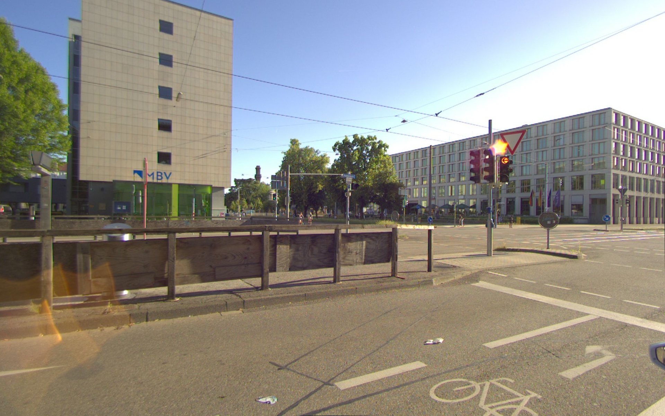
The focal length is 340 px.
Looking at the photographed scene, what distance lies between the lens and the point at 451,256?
10.5 metres

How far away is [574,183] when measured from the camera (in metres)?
74.9

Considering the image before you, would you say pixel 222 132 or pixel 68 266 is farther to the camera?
pixel 222 132

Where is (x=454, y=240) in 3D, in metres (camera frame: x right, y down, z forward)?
(5.98, 1.44, 17.09)

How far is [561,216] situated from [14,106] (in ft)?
269

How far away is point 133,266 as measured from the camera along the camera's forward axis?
15.8 ft

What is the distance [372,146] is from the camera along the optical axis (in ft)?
224

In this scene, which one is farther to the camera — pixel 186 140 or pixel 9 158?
pixel 186 140

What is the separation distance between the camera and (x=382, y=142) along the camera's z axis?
67.5m

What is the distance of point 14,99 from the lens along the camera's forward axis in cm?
2202

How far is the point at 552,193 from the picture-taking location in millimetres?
72582

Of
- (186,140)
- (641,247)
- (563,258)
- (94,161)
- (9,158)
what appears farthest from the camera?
(186,140)

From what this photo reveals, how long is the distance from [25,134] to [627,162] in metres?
101

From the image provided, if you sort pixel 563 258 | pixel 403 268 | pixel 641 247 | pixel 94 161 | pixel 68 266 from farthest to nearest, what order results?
pixel 94 161 → pixel 641 247 → pixel 563 258 → pixel 403 268 → pixel 68 266

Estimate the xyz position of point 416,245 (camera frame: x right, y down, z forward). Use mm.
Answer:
(3552, 1443, 14803)

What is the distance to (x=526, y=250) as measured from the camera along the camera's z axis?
39.9 ft

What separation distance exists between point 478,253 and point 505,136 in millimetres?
3748

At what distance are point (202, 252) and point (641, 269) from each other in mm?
11045

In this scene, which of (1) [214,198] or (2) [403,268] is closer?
(2) [403,268]

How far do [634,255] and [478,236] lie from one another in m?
8.56

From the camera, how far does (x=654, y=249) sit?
1374 centimetres

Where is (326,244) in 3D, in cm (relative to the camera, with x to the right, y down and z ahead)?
(-16, 62, 641)

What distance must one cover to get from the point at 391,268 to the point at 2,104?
27.7 metres
